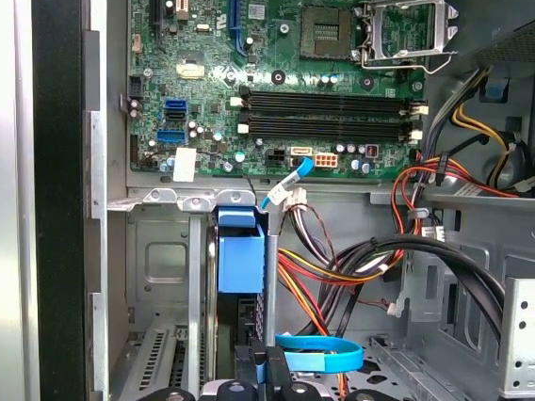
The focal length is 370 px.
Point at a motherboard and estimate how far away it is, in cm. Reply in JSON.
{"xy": [247, 75], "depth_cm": 30.1}
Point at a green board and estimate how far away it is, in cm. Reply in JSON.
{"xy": [267, 8], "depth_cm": 29.8}
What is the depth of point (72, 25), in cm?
14.3
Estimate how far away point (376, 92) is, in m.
0.31
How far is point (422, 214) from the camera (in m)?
0.29
